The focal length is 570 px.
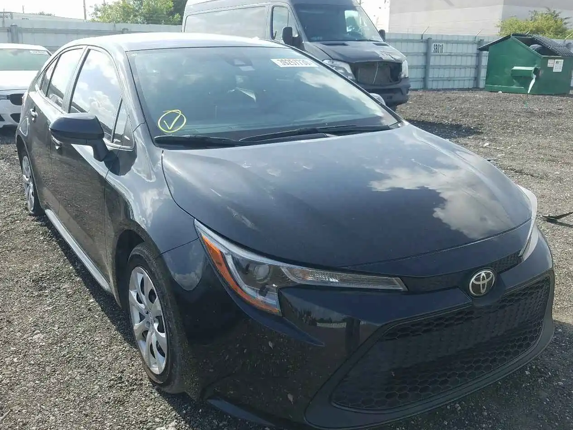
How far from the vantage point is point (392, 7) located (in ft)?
203

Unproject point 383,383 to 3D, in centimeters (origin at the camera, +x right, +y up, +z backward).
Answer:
(36, -62, -212)

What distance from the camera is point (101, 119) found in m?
3.26

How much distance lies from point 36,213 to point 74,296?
6.02ft

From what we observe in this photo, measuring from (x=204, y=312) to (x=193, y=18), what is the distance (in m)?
12.3

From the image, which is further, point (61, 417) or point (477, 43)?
point (477, 43)

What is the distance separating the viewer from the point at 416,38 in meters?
21.1

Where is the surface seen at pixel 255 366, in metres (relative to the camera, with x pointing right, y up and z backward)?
(-0.12, -0.56, -2.11)

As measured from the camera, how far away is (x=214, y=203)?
233 cm

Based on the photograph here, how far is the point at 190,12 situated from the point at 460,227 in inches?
493

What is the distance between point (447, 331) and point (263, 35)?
10022 millimetres

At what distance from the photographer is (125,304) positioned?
2.91m

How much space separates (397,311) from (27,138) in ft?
12.5

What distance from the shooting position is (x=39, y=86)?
468 centimetres

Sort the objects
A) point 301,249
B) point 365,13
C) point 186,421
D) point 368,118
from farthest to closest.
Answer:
point 365,13
point 368,118
point 186,421
point 301,249

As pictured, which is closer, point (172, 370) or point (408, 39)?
point (172, 370)

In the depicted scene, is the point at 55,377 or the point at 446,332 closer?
the point at 446,332

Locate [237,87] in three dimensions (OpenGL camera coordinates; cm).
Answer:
(-28, 74, -332)

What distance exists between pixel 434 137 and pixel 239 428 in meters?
1.96

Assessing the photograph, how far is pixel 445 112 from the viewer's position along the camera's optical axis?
13.5 m

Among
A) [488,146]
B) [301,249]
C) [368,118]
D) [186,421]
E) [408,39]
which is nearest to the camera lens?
[301,249]

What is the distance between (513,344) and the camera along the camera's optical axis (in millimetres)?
2447

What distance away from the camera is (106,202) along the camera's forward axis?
2.94 m
